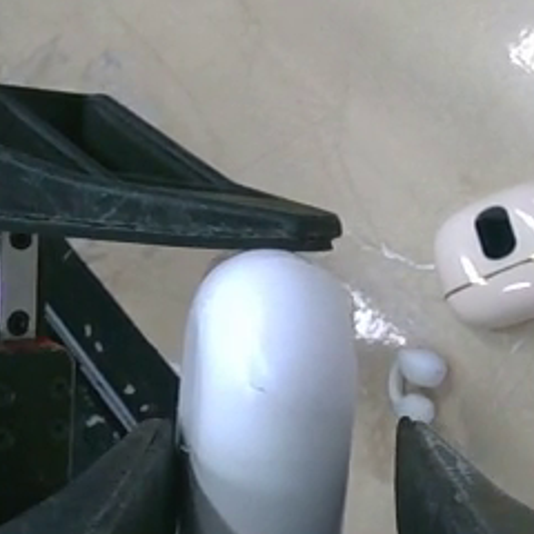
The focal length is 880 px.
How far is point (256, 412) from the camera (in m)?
0.12
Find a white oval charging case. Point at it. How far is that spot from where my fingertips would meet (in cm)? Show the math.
Where the fingertips would meet: pixel (287, 437), depth ≈ 14.9 cm
White oval charging case: pixel (270, 345), depth ≈ 12.5 cm
Forward = object depth - fingertip depth = 12.5 - 14.9 = -2.4 cm
Right of the fingertips ≈ -0.2 cm
Down from the fingertips ≈ -1.6 cm
Distance = √(forward² + right² + down²) = √((-2.4)² + (-0.2)² + (-1.6)²) = 2.9 cm
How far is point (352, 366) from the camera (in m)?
0.13
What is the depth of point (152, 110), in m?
0.42
